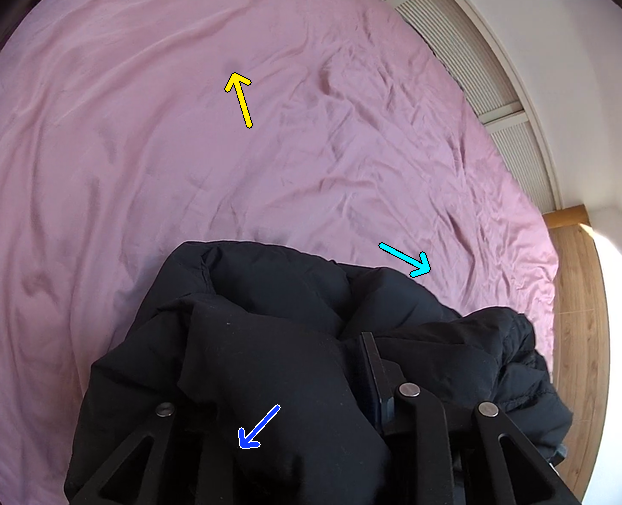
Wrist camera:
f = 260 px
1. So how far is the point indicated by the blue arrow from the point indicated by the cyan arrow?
about 35.4 centimeters
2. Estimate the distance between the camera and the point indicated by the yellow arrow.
about 19.3 centimeters
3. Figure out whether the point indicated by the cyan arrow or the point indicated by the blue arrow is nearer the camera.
the point indicated by the blue arrow
